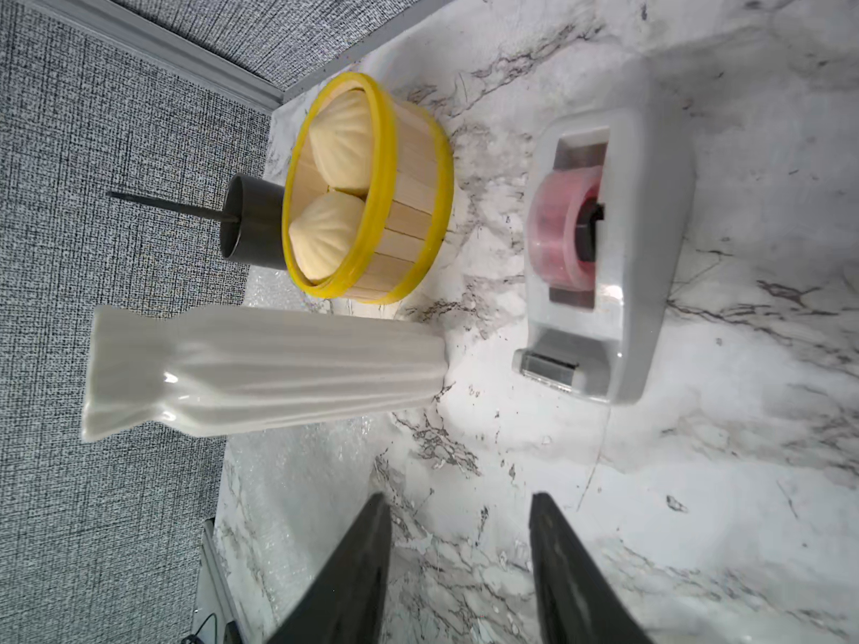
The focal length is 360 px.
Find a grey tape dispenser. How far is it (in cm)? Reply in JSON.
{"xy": [604, 250], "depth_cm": 14.3}
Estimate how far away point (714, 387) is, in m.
0.150
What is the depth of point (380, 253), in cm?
25.0
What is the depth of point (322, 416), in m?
0.204
